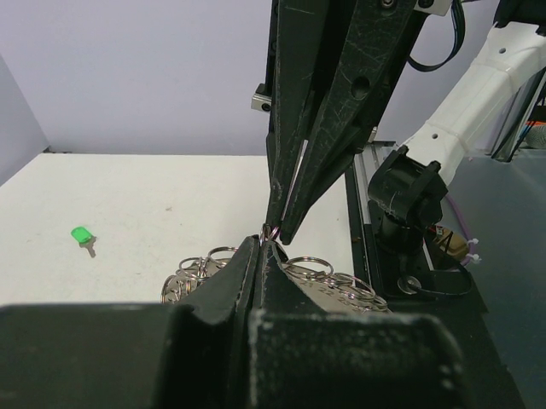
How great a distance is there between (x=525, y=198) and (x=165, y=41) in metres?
0.721

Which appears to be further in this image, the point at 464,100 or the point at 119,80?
the point at 119,80

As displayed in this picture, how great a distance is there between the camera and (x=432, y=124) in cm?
40.7

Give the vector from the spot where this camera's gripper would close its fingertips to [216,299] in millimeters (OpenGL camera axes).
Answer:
(-8, -5, 68)

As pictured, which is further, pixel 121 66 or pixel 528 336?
pixel 121 66

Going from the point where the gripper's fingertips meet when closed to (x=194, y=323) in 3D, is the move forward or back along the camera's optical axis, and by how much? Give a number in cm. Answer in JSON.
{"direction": "back", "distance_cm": 10.9}

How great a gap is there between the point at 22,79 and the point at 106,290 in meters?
0.565

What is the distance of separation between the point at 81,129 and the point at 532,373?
930 mm

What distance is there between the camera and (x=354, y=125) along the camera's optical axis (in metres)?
0.174

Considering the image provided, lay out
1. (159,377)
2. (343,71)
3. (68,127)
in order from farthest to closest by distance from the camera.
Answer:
(68,127) → (343,71) → (159,377)

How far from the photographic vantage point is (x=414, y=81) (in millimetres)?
647

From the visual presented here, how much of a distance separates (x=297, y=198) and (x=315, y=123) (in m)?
0.036

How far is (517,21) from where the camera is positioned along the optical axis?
379mm

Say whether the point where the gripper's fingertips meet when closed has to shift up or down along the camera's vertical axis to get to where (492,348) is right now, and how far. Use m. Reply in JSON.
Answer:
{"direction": "down", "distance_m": 0.146}

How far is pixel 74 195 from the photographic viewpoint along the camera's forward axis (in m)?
0.648

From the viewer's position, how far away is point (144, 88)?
2.325 feet

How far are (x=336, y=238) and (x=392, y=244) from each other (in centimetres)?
8.7

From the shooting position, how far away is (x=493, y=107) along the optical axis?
388 mm

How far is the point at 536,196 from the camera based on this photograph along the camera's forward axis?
0.587m

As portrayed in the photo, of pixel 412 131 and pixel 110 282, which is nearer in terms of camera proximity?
pixel 110 282

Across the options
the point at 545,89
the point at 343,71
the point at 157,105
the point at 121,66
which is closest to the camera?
the point at 343,71

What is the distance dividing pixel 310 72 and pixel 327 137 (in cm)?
3.0

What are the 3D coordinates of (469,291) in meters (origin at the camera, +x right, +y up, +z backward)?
(0.264, -0.111, -0.442)

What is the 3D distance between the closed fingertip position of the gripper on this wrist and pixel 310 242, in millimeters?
385

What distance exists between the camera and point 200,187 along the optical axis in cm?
64.7

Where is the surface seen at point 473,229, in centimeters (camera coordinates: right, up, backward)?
(32.5, -3.4, -53.4)

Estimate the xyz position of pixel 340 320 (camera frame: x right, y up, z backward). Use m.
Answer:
(0.007, -0.011, -0.033)
